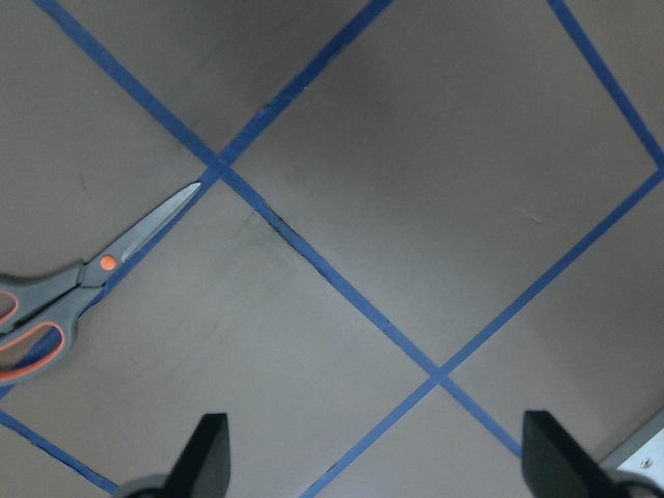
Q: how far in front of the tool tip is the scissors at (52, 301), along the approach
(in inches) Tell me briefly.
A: About 6.5 in along the axis.
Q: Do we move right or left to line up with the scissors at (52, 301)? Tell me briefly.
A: My answer: left.
